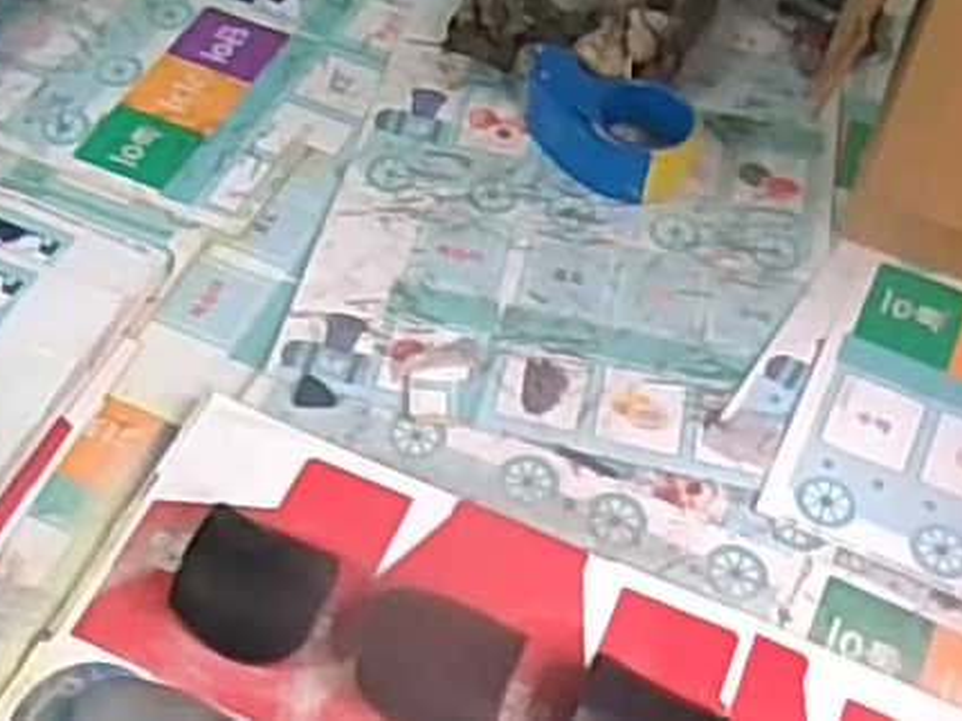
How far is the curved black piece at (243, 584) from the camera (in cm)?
82.0
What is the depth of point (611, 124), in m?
1.060
